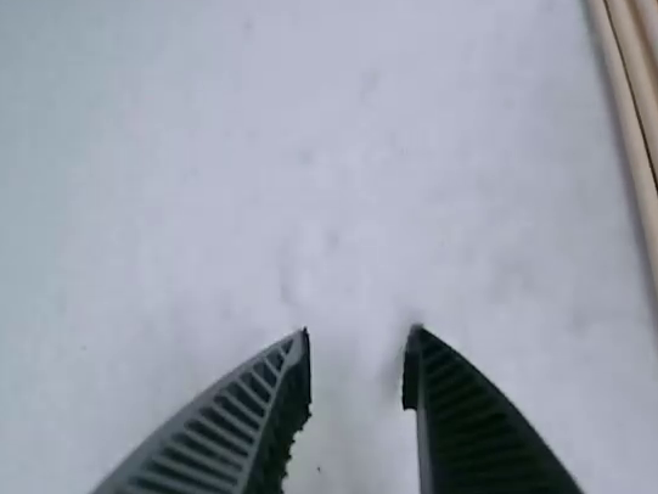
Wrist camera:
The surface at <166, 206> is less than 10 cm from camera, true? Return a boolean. false
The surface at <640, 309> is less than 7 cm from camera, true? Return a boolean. false
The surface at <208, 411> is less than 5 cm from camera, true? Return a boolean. false
